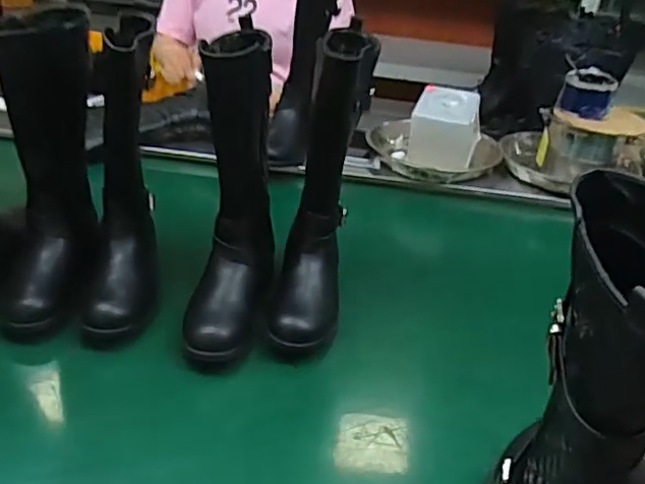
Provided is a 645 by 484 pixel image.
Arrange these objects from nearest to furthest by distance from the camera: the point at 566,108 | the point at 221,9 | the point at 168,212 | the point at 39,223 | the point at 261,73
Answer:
the point at 261,73
the point at 39,223
the point at 168,212
the point at 566,108
the point at 221,9

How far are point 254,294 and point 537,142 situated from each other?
67.1 centimetres

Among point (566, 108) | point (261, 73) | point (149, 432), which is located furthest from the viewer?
point (566, 108)

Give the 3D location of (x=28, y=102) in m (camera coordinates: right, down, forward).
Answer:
(-0.321, -0.153, 0.676)

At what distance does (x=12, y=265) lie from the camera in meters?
0.738

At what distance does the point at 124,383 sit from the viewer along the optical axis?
2.635 feet

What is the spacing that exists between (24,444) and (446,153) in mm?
784

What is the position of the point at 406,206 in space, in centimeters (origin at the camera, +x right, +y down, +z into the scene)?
(15.3, -6.4, 113.0)

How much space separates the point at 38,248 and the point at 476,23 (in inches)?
90.15

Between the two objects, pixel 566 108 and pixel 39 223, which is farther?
pixel 566 108

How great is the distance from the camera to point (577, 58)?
1.264 meters

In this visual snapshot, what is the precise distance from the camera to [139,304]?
75.4 cm

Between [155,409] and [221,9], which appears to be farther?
[221,9]

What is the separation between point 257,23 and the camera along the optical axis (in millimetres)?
1375

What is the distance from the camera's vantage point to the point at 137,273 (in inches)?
29.62

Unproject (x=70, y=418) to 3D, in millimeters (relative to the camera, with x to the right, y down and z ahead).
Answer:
(-312, 219, 766)

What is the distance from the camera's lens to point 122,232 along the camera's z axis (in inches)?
29.08

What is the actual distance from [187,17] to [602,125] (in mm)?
954

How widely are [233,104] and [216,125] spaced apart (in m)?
0.029

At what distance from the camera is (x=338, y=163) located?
2.369 ft

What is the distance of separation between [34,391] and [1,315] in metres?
0.099

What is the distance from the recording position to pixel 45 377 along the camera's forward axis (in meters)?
0.740

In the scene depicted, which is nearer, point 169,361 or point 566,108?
point 169,361
